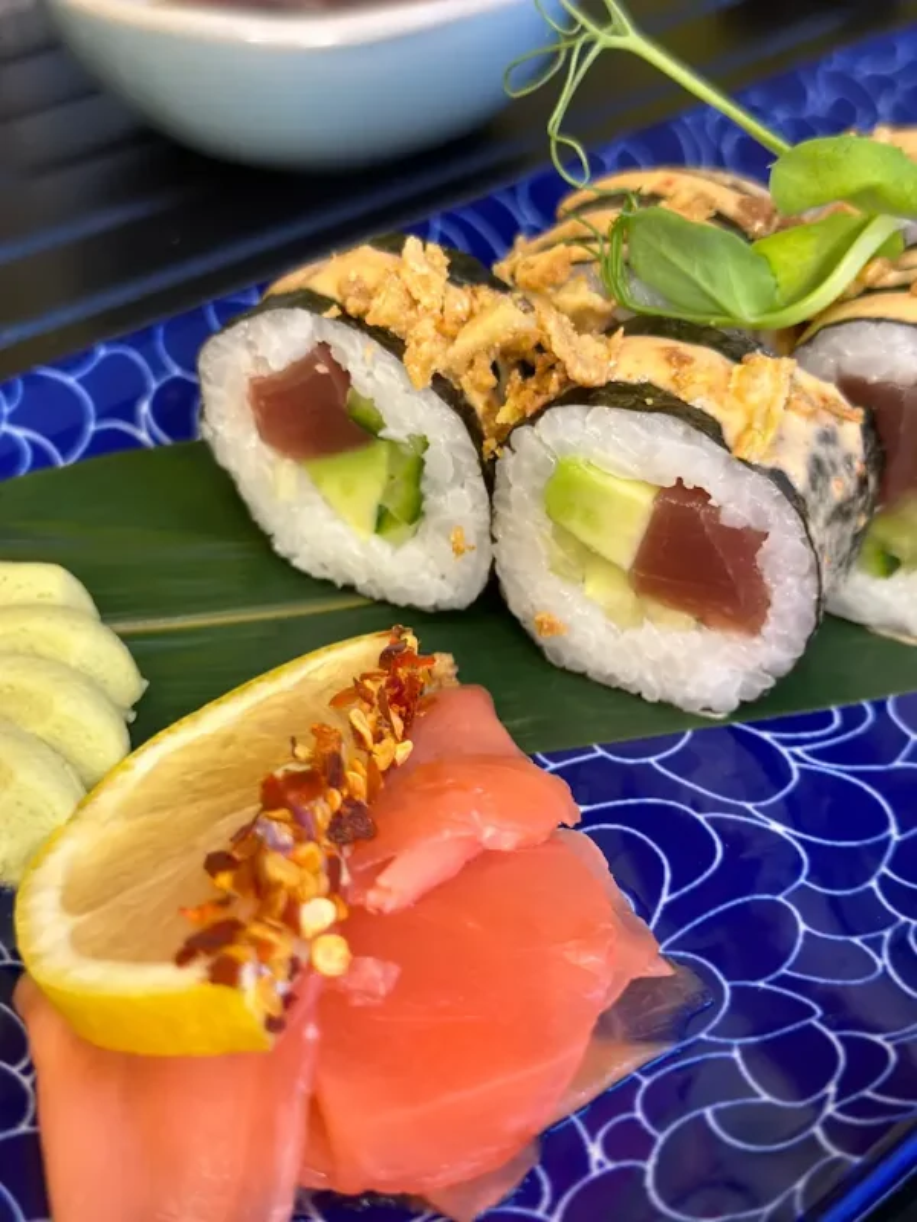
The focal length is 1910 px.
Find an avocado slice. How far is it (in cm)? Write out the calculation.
Pixel: (599, 509)
Edges: (550, 475), (642, 538)
Apparent span = √((642 − 550)² + (538 − 475)²) = 112 px
True span ≈ 1.4 cm
Depth = focal length × true span ÷ apparent span = 1910 × 1.4 ÷ 112 = 23.9 cm
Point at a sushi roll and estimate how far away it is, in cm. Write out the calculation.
Pixel: (683, 515)
Edges: (546, 653), (827, 384)
Apparent span = √((827 − 546)² + (653 − 384)²) = 389 px
True span ≈ 5.0 cm
Depth = focal length × true span ÷ apparent span = 1910 × 5.0 ÷ 389 = 24.6 cm
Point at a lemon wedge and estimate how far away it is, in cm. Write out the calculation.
Pixel: (159, 865)
Edges: (77, 1030), (373, 633)
Apparent span = √((373 − 77)² + (1030 − 633)²) = 495 px
True span ≈ 5.4 cm
Depth = focal length × true span ÷ apparent span = 1910 × 5.4 ÷ 495 = 20.8 cm
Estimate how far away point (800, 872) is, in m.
0.236
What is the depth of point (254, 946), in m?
0.192
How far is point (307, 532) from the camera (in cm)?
27.8
